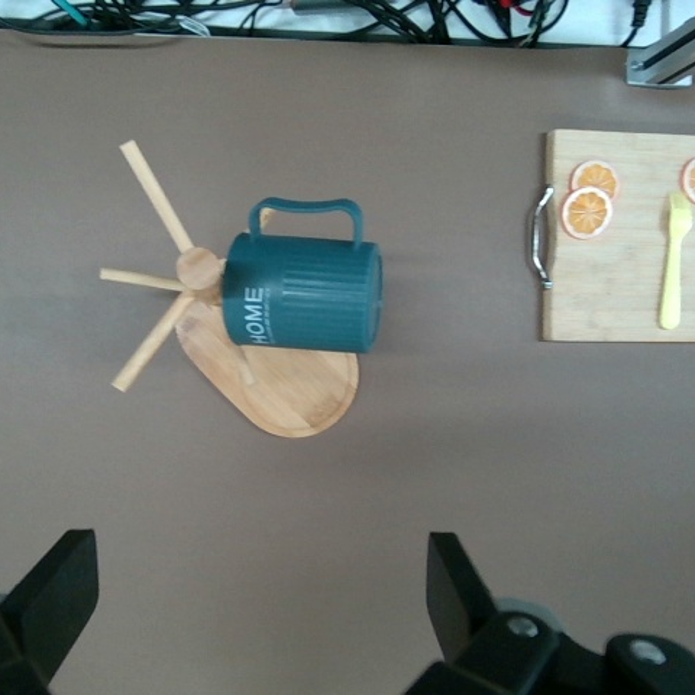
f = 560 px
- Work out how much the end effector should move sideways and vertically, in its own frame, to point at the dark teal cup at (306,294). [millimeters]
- right by 16 mm / up by 82 mm
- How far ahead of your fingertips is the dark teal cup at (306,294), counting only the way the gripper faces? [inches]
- 8.0 in
